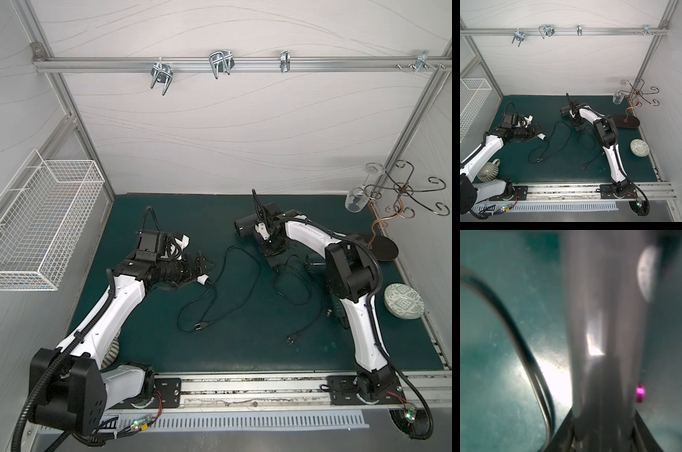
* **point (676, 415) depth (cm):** 8
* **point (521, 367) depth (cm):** 11
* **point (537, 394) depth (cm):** 11
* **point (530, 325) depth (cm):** 10
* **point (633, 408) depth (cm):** 8
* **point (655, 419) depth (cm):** 9
